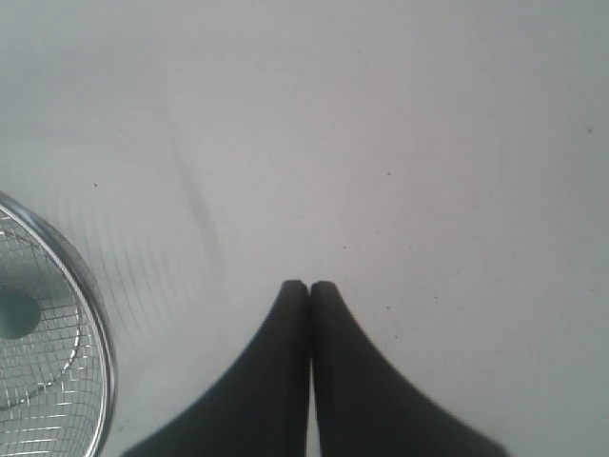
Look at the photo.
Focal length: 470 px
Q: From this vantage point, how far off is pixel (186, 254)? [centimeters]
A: 27 centimeters from the camera.
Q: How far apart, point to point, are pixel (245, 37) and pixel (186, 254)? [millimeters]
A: I get 123 millimeters.
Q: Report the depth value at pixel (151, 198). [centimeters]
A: The camera is 26 centimeters from pixel (151, 198).
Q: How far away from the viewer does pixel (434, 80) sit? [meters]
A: Around 0.24 meters.
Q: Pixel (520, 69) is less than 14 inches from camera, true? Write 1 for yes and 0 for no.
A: 1
